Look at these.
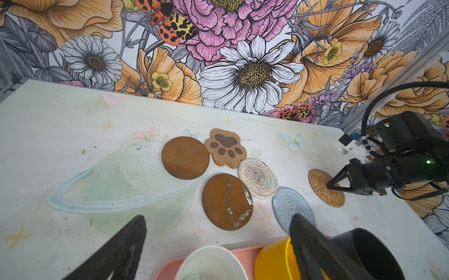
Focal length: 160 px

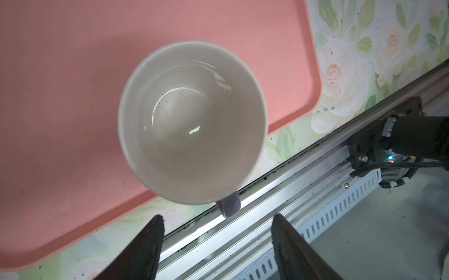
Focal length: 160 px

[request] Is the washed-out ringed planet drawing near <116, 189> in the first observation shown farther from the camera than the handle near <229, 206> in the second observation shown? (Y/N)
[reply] Y
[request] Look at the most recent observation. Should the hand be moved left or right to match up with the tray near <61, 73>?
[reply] Left
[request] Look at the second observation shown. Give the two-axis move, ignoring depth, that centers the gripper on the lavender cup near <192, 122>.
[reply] Left by 2.6 cm, then up by 2.5 cm
